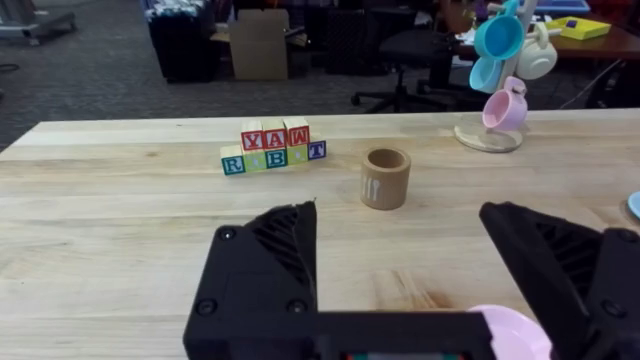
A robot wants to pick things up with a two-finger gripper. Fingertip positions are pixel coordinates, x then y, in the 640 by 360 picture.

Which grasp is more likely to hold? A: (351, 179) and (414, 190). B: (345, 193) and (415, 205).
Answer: A

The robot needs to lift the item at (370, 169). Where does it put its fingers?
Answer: [[352, 175], [416, 182]]

